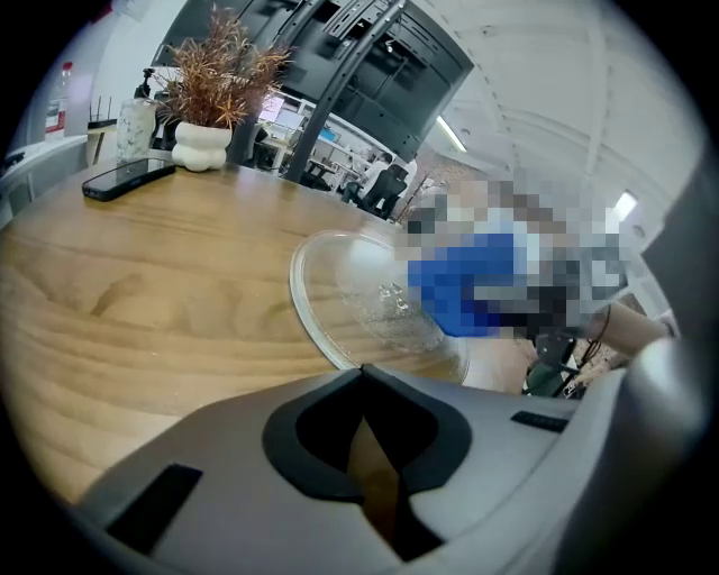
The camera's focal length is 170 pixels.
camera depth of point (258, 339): 9.6 cm.
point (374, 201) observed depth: 218.2 cm.
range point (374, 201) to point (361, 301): 233.0 cm.
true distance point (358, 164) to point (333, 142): 57.6 cm.
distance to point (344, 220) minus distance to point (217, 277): 23.3 cm.
